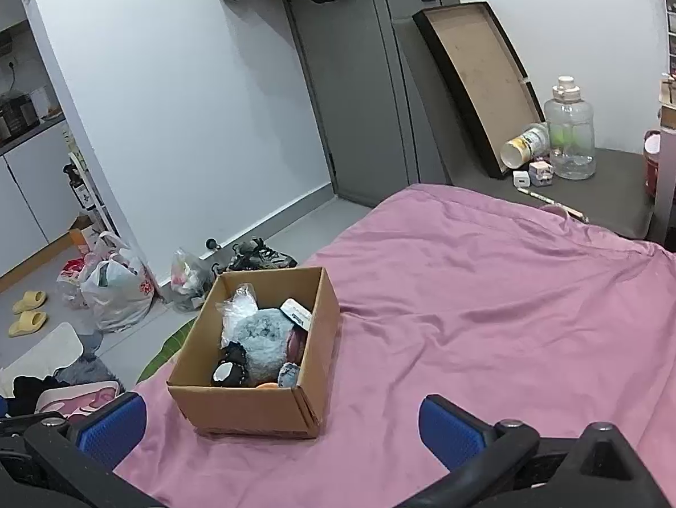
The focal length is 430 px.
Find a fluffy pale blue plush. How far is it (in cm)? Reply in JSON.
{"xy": [264, 333], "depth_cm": 54.3}
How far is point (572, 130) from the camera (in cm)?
72.8
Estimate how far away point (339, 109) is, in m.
1.668
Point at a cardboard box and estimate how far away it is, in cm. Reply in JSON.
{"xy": [283, 413], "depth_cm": 43.9}
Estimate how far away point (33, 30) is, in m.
1.122
